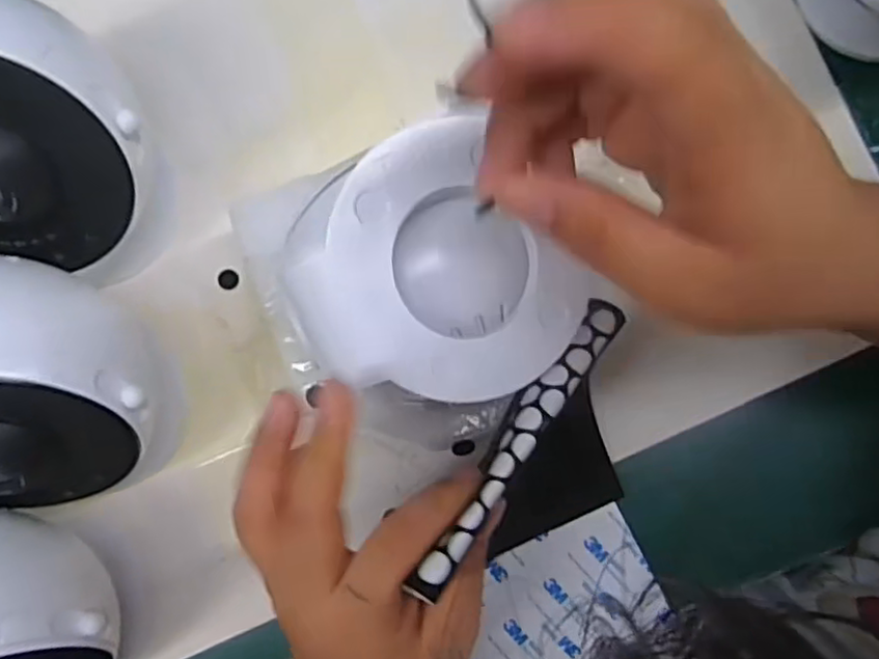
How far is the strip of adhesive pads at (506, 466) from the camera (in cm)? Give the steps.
Edge pixels: (608, 301), (409, 596)
True span ≈ 11.8 cm
Apparent span = √((608 - 409)² + (596 - 301)²) = 356 px
Focal length ≈ 690 px
Depth = focal length · true span / apparent span = 690 · 11.8 / 356 = 22.9 cm
